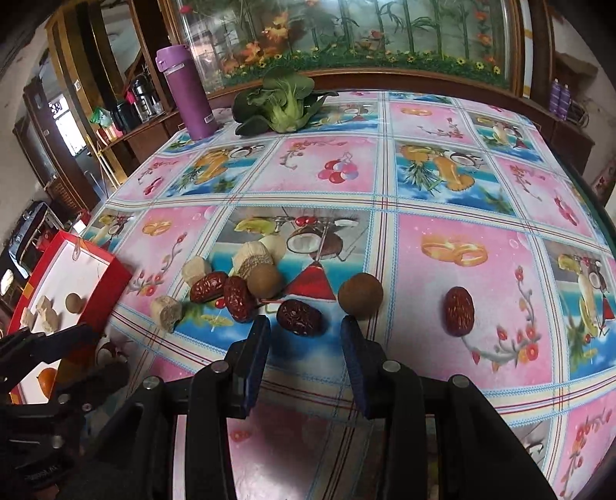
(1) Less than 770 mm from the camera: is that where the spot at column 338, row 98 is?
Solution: Yes
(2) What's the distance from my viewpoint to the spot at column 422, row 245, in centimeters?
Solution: 15
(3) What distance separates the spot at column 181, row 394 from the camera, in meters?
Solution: 0.07
